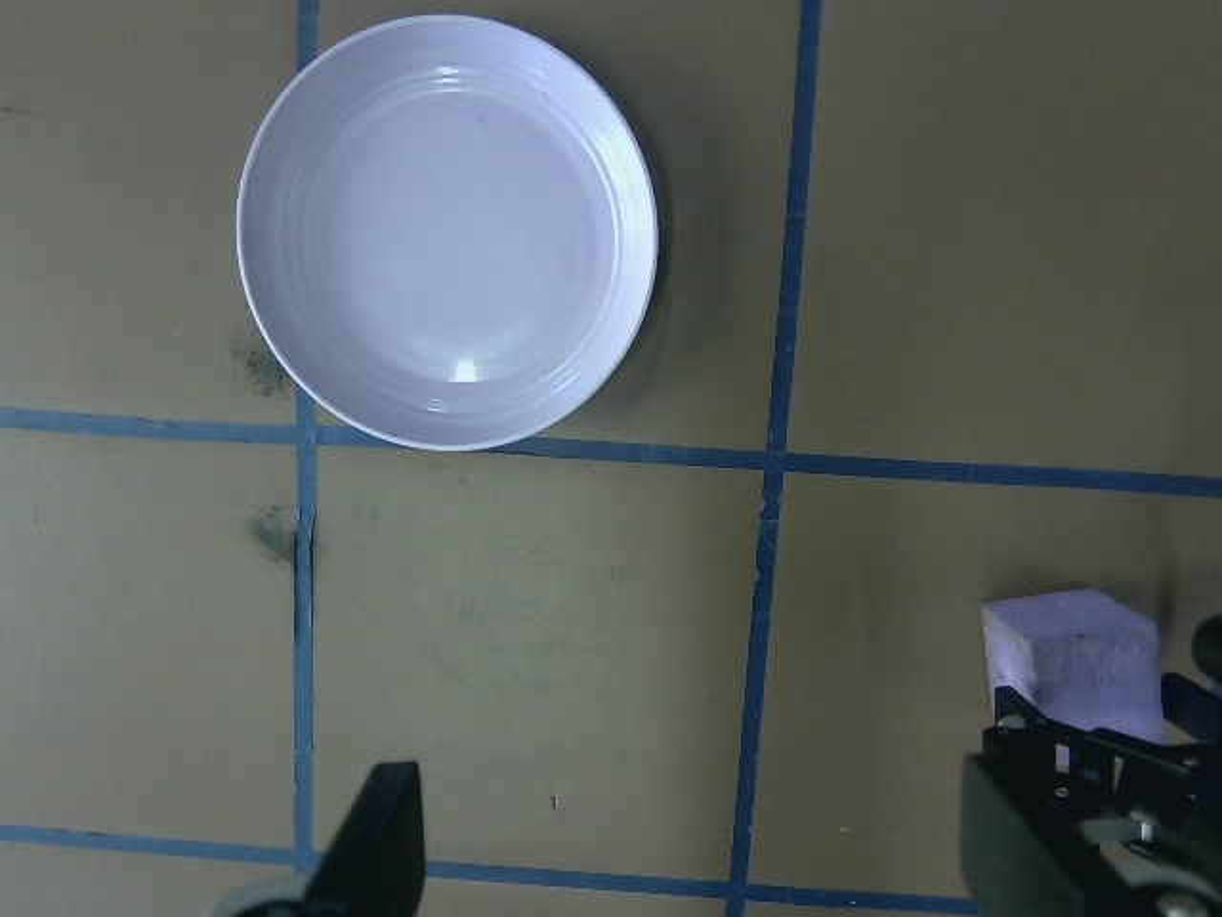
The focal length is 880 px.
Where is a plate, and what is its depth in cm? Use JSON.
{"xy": [447, 214], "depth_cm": 43.3}
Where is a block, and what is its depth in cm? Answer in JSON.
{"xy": [1075, 650], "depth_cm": 39.5}
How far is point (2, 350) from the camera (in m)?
0.454
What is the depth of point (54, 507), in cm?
46.6
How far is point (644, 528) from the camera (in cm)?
45.5
